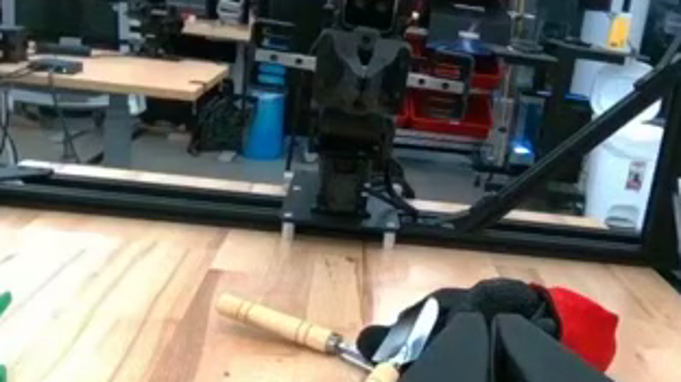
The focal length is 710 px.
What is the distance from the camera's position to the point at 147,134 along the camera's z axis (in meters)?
3.795

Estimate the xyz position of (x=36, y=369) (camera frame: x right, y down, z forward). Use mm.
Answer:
(-191, 114, 468)

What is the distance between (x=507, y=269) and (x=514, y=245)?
5.5 centimetres

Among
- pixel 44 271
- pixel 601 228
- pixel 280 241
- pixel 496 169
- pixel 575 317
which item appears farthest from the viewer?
pixel 496 169

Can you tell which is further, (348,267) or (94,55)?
(94,55)

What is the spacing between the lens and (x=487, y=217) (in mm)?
773

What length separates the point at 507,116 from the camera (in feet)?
15.538

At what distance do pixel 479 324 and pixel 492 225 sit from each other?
2.325 ft

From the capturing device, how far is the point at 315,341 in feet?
1.690

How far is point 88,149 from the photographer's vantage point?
344.0 centimetres

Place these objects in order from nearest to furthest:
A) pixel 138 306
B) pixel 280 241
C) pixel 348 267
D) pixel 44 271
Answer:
pixel 138 306, pixel 44 271, pixel 348 267, pixel 280 241

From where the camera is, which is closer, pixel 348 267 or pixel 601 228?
pixel 348 267

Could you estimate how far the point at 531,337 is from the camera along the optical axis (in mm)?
91

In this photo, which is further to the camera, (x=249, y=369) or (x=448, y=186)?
(x=448, y=186)

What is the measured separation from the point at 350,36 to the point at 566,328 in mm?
285

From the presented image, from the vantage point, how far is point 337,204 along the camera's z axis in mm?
768

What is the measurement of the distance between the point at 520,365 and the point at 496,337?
1.0cm

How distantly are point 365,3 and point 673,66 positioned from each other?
0.355m

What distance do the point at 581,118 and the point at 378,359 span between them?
13.639 ft

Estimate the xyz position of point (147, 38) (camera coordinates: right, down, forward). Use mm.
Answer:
(-723, -578, 2838)

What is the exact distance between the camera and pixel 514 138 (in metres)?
4.798

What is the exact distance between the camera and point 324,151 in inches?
29.92

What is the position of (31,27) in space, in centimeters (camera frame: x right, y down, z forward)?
(-129.4, -68.9, 321.6)
